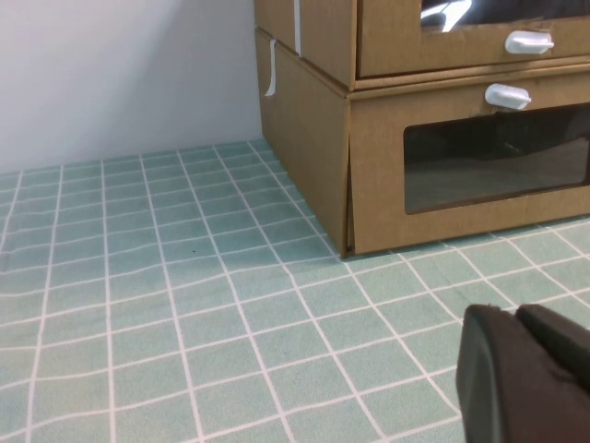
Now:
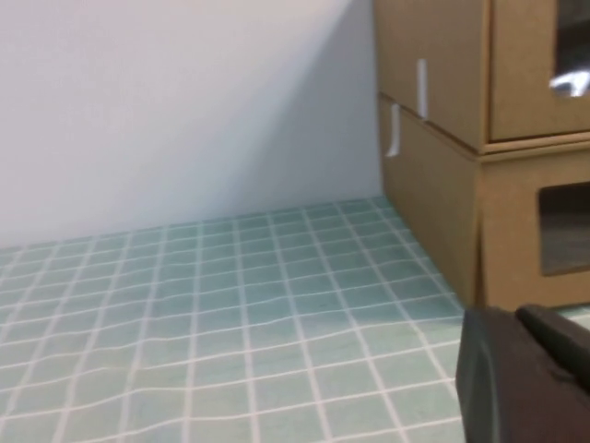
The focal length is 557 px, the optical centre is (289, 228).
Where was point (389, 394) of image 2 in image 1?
[255, 337]
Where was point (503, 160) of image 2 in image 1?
[371, 96]
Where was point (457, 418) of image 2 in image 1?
[322, 357]
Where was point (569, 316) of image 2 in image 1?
[432, 253]
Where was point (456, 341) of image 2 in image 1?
[326, 281]
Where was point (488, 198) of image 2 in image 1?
[356, 137]
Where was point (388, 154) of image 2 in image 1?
[267, 94]
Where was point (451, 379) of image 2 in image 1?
[317, 319]
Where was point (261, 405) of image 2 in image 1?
[119, 359]
